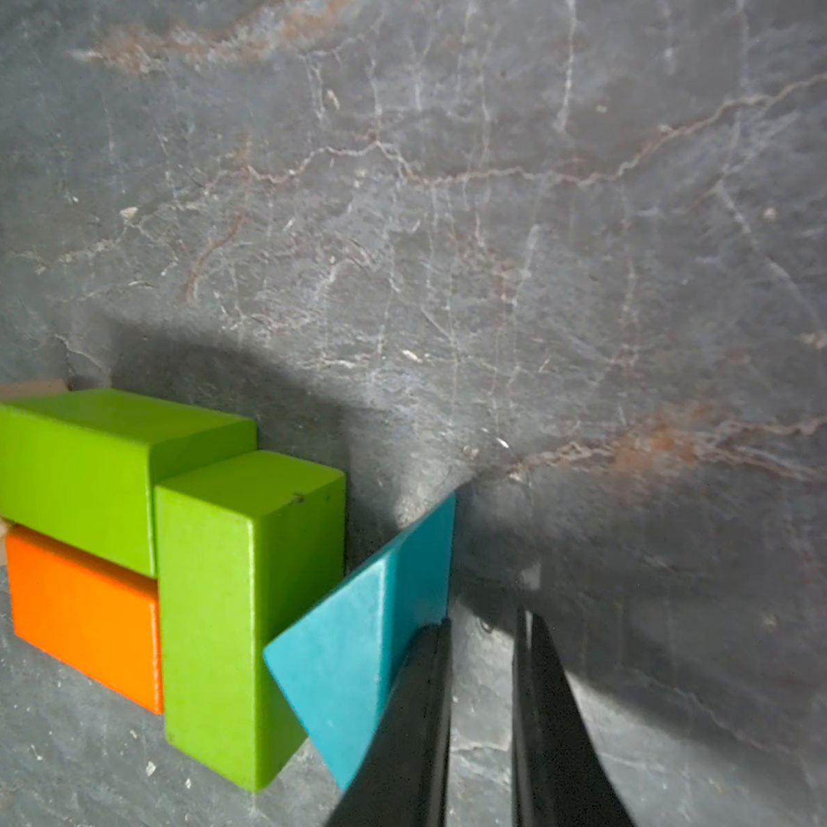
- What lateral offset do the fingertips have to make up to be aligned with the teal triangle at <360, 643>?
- 0.9 inches to the left
